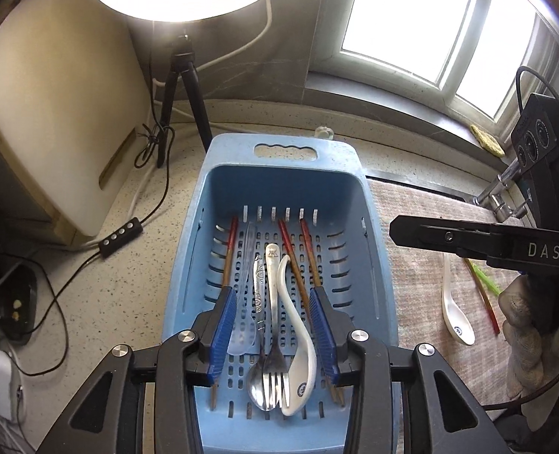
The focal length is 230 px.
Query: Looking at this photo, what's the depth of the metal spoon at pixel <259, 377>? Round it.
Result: 18 centimeters
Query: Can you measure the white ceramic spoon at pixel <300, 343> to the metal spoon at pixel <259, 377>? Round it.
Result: 5 centimeters
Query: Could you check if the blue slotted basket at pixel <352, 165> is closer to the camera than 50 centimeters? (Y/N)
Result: Y
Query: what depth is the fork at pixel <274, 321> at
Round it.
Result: 22 centimeters
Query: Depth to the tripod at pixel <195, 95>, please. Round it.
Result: 25 centimeters
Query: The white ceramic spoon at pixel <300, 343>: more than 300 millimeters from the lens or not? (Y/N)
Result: N
